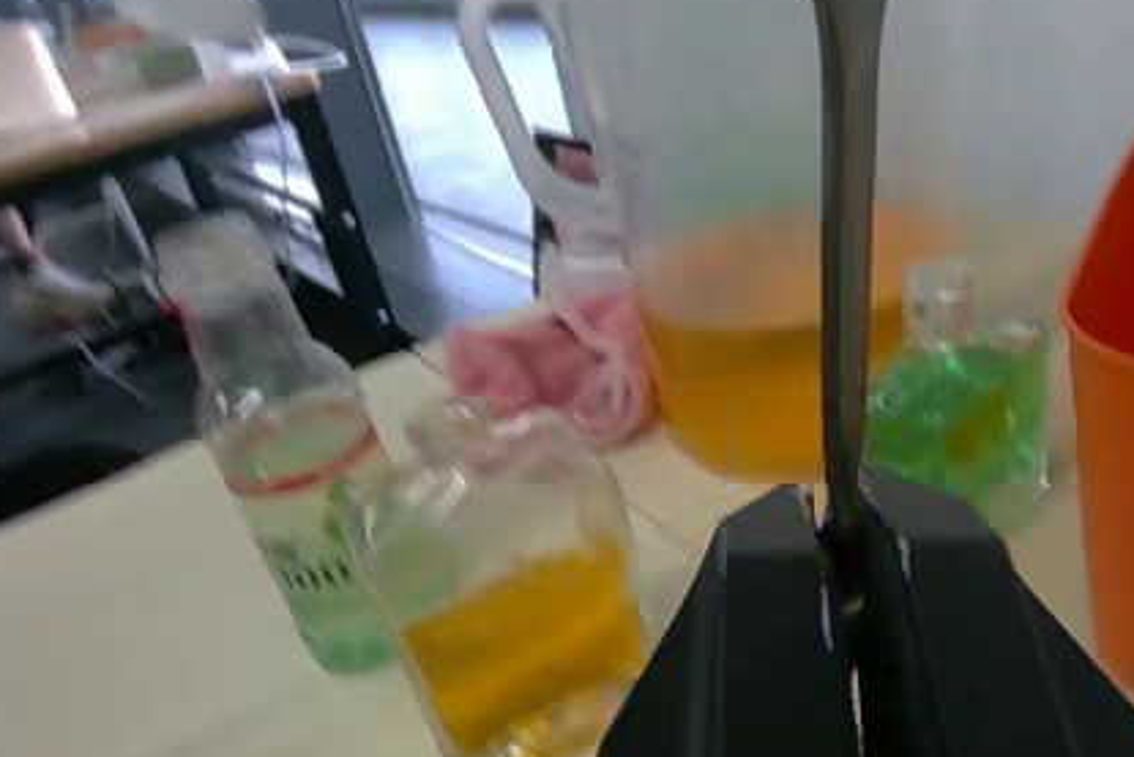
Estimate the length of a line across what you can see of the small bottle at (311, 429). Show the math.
Actual size ≈ 6.2 cm
Endpoints: (223, 474), (364, 402)
Size in pixels = sqrt((364 - 223)^2 + (474 - 402)^2) = 158 px
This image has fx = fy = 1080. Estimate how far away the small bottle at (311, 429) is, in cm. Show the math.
Depth = focal length * actual size / size in pixels = 1080 * 6.2 / 158 = 42.4 cm
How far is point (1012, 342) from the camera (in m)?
0.470
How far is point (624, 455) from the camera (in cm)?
60.5
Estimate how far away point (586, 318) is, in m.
0.667
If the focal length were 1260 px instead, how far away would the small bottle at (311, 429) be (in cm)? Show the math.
Depth = focal length * actual size / size in pixels = 1260 * 6.2 / 158 = 49.4 cm
